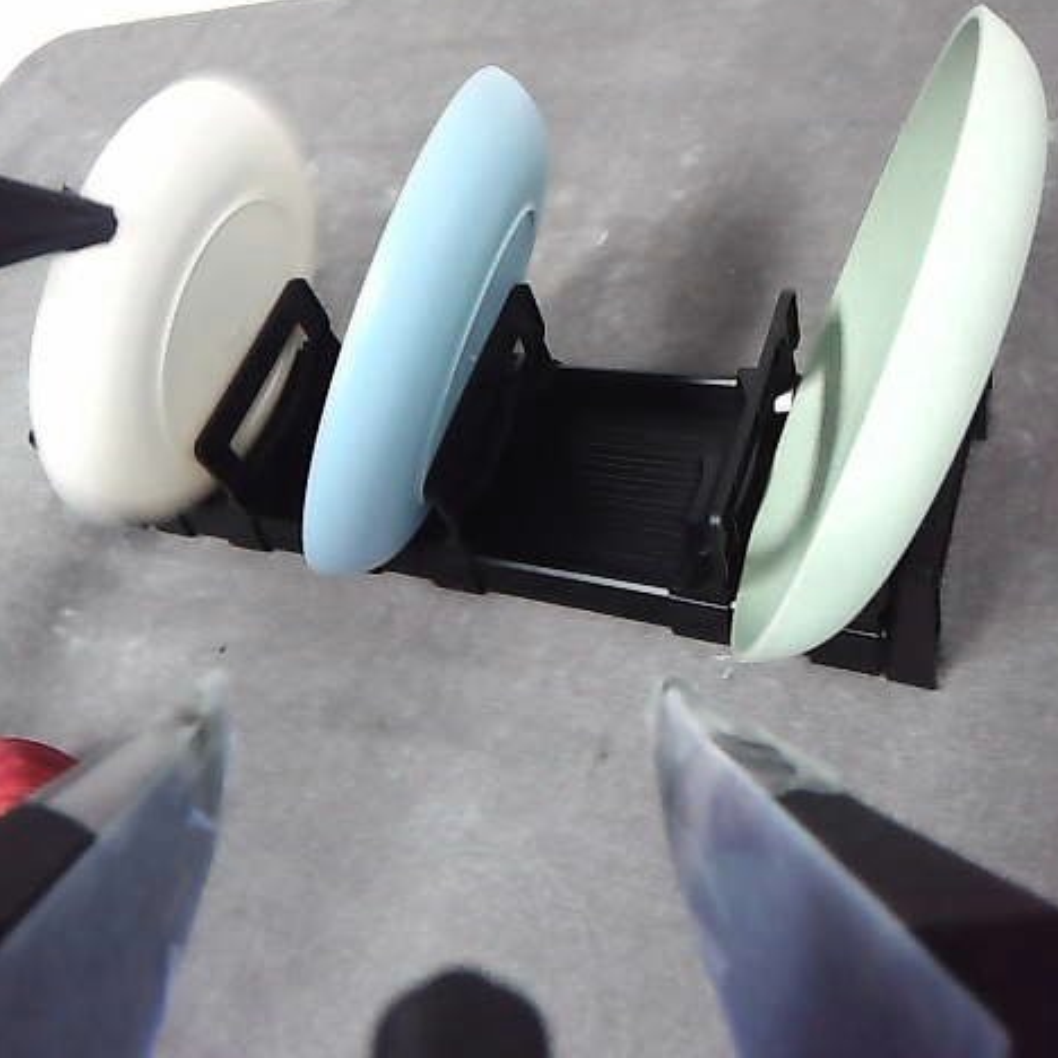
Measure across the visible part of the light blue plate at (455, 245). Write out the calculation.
Real span: about 17.7 cm
Edge pixels: (323, 570), (521, 89)
Span in the image = sqrt((521 - 323)^2 + (570 - 89)^2) = 520 px
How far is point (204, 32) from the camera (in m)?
0.834
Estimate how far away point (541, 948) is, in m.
0.349
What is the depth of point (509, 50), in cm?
65.5
